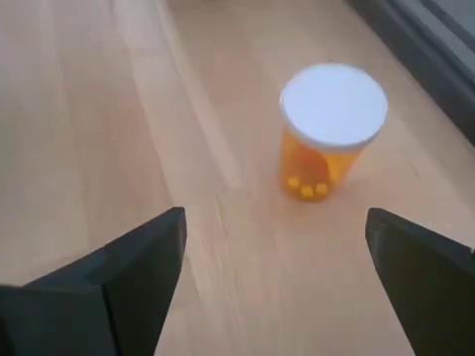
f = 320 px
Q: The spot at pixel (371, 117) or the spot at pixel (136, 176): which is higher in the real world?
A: the spot at pixel (371, 117)
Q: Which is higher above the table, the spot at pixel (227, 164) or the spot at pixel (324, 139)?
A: the spot at pixel (324, 139)
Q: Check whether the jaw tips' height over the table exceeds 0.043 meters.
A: yep
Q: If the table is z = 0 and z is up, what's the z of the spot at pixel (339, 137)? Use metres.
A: 0.066 meters
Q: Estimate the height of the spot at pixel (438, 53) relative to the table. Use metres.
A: 0.017 meters
